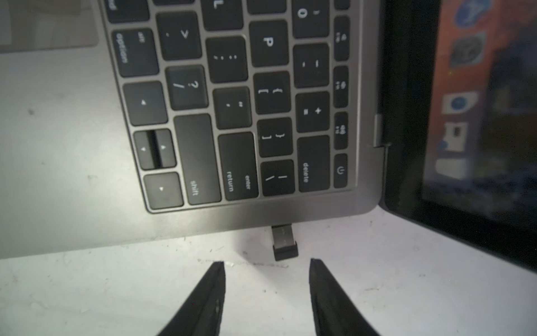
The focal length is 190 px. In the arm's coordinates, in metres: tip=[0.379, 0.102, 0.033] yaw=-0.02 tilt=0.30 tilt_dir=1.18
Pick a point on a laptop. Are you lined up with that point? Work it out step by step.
Laptop: at (189, 117)
Going straight down, the gripper lands at: (262, 245)
Offset right in the image: about -0.036 m
Offset up in the image: about 0.070 m
Image right, in the arm's axes = (cos(yaw), sin(yaw)) = (cos(-0.02), sin(-0.02)) = (1.000, -0.020)
Image up, in the arm's axes = (-sin(yaw), cos(yaw)) = (0.020, 1.000)
Move = offset right * image right + offset up * image up = -0.036 * (1.000, -0.020) + 0.070 * (0.020, 1.000) = (-0.035, 0.071) m
Target = tip + move = (0.379, 0.102) + (-0.035, 0.071) = (0.344, 0.173) m
Length of the move = sqrt((-0.035)^2 + 0.071^2) = 0.079 m
Lined up (within 0.02 m)? 0.079 >= 0.02, so no
